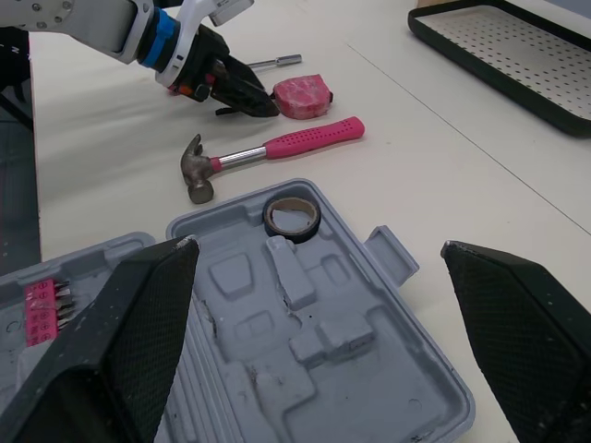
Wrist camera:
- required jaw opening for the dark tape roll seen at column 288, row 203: 4.4 centimeters
